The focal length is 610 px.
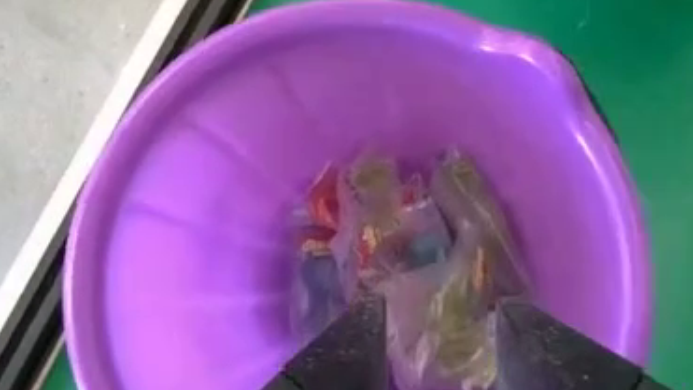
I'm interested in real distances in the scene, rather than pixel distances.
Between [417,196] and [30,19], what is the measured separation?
1.32 metres

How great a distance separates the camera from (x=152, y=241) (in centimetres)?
20.7

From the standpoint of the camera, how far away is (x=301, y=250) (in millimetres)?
295

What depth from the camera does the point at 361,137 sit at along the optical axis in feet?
0.84

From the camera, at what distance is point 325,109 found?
0.23 meters

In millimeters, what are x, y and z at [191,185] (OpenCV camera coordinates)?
(-54, -3, 218)

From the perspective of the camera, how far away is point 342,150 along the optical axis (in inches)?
10.55

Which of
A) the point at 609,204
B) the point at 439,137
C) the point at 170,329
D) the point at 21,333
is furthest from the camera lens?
the point at 21,333

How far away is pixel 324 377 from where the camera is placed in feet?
0.24

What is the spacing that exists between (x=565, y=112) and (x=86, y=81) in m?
1.28

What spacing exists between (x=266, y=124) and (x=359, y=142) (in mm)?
49

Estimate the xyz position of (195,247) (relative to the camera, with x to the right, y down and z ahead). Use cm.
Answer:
(-5.7, 2.0, 23.4)

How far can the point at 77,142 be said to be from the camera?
1264 millimetres

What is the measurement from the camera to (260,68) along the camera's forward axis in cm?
19.7

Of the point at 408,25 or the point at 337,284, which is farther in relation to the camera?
the point at 337,284

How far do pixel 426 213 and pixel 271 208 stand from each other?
2.87 inches

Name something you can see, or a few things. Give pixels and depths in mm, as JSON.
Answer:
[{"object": "purple cup", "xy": [161, 250], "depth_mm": 212}]

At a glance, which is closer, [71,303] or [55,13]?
[71,303]
